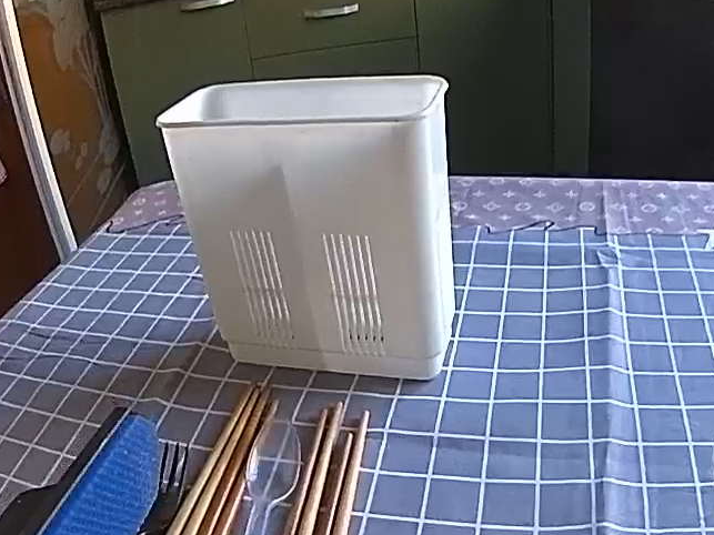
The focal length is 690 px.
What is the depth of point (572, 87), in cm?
185.2
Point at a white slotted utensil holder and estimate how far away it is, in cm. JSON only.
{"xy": [322, 229], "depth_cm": 33.5}
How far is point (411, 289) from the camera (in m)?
0.344
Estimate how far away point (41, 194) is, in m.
1.265
